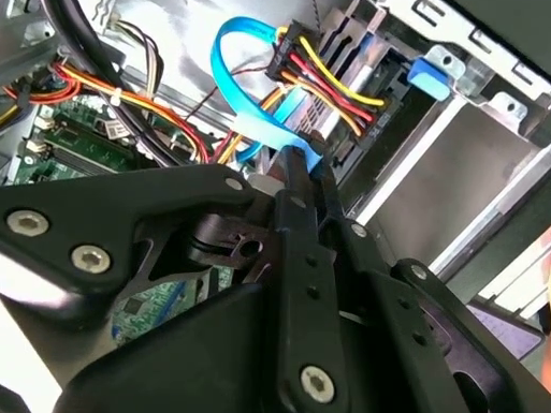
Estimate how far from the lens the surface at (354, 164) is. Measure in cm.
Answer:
The depth is 18.9 centimetres.
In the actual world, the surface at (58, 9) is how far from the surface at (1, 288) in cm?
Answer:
My estimate is 15.9 centimetres.
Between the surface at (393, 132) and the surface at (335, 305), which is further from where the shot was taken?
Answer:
The surface at (393, 132) is deeper.
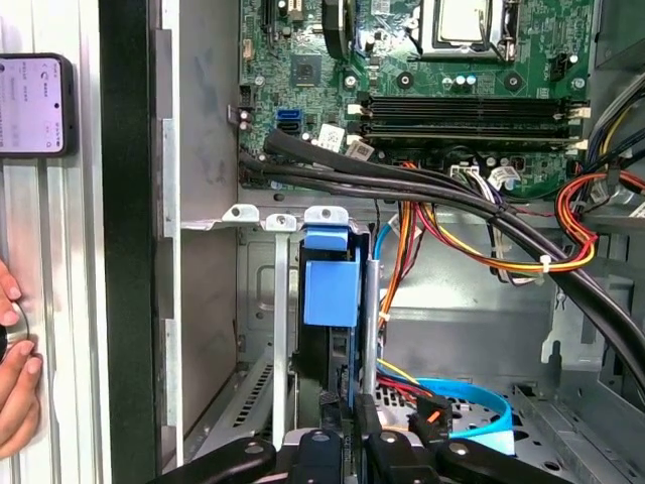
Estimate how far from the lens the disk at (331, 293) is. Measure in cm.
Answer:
The depth is 15.9 centimetres.
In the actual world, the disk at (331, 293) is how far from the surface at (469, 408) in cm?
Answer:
My estimate is 18.8 centimetres.
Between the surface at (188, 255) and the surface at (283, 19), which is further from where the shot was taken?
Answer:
The surface at (283, 19) is deeper.
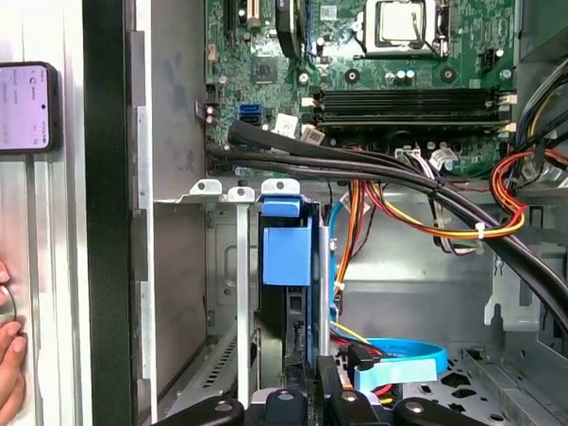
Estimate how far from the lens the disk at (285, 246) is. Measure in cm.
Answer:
The depth is 16.7 centimetres.
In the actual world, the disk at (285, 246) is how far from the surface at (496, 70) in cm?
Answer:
My estimate is 24.1 centimetres.
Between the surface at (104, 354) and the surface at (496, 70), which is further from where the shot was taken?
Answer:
The surface at (496, 70) is deeper.
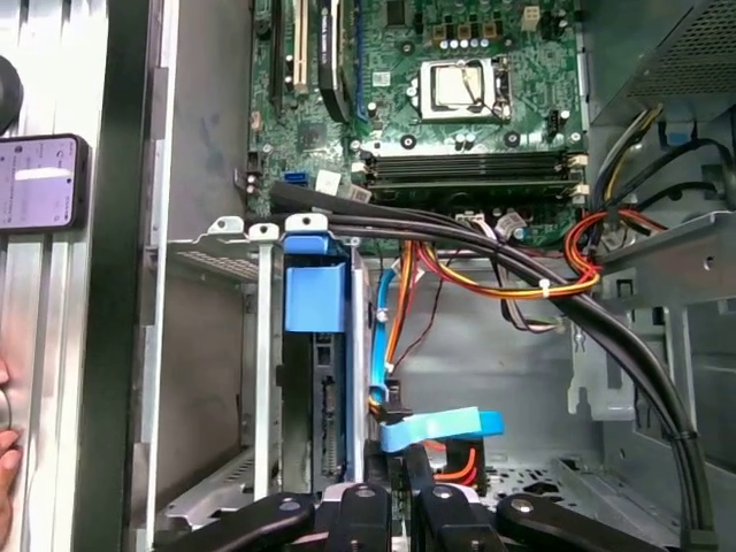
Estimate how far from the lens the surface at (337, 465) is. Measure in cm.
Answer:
The depth is 18.2 centimetres.
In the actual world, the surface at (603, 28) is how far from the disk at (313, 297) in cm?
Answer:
My estimate is 28.5 centimetres.
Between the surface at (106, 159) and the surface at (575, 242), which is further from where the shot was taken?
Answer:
The surface at (575, 242) is deeper.
